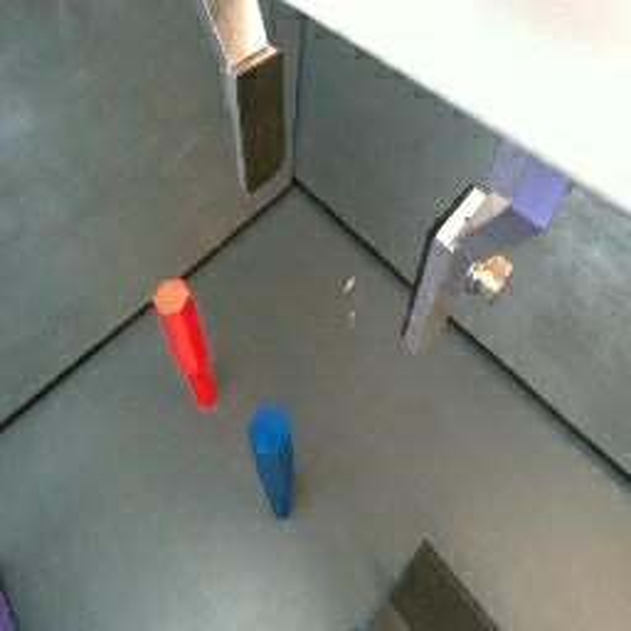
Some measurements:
Judging from the image, the red peg is about 97 millimeters long.
